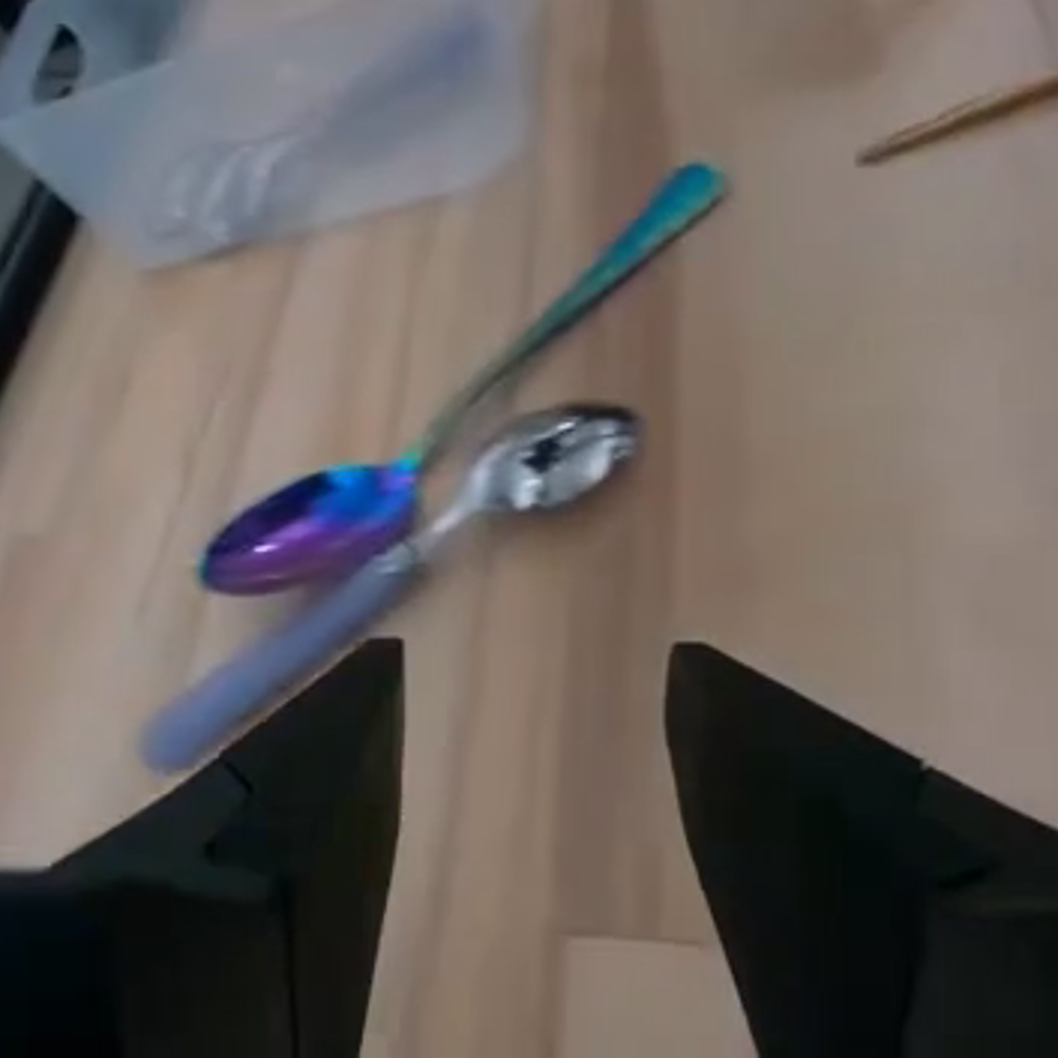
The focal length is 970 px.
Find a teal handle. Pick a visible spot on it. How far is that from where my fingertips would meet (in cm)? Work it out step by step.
Where the fingertips would meet: pixel (554, 696), depth ≈ 11.0 cm
Teal handle: pixel (687, 193), depth ≈ 31.2 cm
Ahead = object depth − fingertip depth = 31.2 − 11.0 = 20.2 cm
Right of the fingertips ≈ 6.2 cm
Down from the fingertips ≈ -12.7 cm
Total distance = √(ahead² + right² + down²) = √(20.2² + 6.2² + (-12.7)²) = 24.7 cm
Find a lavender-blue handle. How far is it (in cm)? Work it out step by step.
Location: (268, 666)
Edges: (145, 761), (405, 563)
Apparent span = √((405 − 145)² + (761 − 563)²) = 327 px
True span ≈ 9.2 cm
Depth = focal length × true span / apparent span = 970 × 9.2 / 327 = 27.3 cm
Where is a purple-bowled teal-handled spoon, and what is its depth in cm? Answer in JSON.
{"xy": [334, 517], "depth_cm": 27.3}
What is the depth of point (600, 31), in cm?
38.0
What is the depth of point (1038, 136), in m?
0.277
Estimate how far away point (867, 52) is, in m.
0.320
